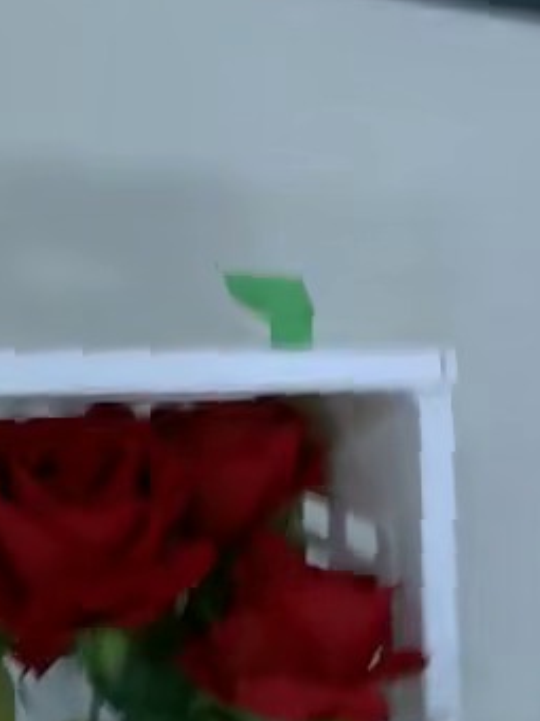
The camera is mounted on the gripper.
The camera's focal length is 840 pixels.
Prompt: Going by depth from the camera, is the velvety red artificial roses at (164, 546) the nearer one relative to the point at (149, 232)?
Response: yes

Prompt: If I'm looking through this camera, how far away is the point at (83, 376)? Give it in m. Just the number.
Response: 0.286

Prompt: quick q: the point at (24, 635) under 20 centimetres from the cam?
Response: no

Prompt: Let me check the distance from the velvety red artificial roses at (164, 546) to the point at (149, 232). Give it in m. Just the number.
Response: 0.165

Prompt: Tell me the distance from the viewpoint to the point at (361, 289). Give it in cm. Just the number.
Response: 45.6

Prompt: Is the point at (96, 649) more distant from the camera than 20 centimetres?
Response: yes

